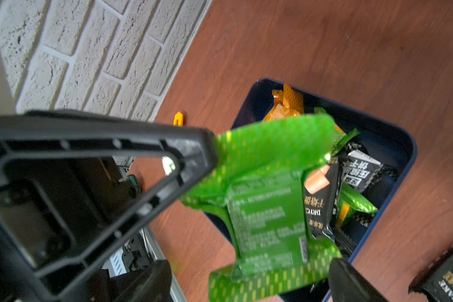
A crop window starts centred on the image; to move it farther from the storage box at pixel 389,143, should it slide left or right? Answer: Left.
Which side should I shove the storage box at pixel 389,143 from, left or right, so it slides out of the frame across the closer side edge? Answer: Left.
